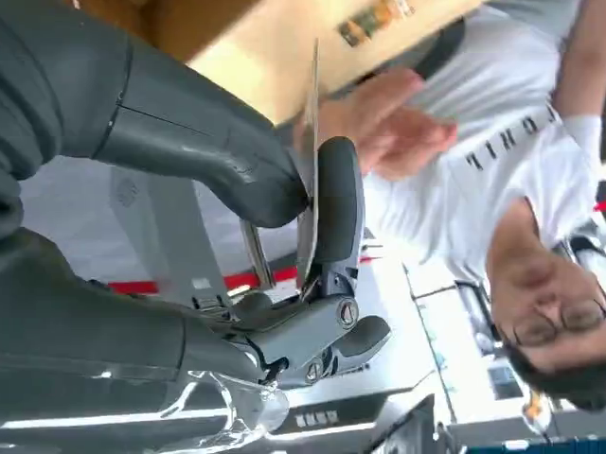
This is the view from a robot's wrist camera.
<question>Estimate depth: the spot at pixel (x=429, y=291). Give it in cm. Answer in a sentence.</question>
<answer>I'd estimate 450.3 centimeters.</answer>
<question>Please compute the straight-line distance between the spot at pixel (x=517, y=37) and the spot at pixel (x=532, y=217). Give it in cm. Answer in a sentence.</question>
<answer>It comes to 33.8 centimeters.</answer>
<question>If I'm looking through this camera, how far away is the spot at pixel (x=544, y=309) in cm? Tell me briefly.</question>
<answer>Roughly 64.8 centimeters from the viewpoint.</answer>
<question>Guess how far the spot at pixel (x=517, y=37) is from the lens. Give it in cm. Answer in a sentence.</question>
<answer>I'd say 75.8 centimeters.</answer>
<question>camera distance: the spot at pixel (x=328, y=66) less than the spot at pixel (x=473, y=66)? Yes or no?</question>
<answer>yes</answer>
<question>the depth at the spot at pixel (x=532, y=217) in cm? Tell me briefly.</question>
<answer>76.5 centimeters, roughly.</answer>
<question>Need depth of the spot at pixel (x=496, y=59) from the camera. Give it in cm. Answer in a sentence.</question>
<answer>It's roughly 76.4 centimeters from the lens.</answer>
<question>Calculate the distance from the spot at pixel (x=544, y=309) to the spot at pixel (x=496, y=59). Give it in cm. Tell me briefly.</question>
<answer>Straight line: 46.4 centimeters.</answer>
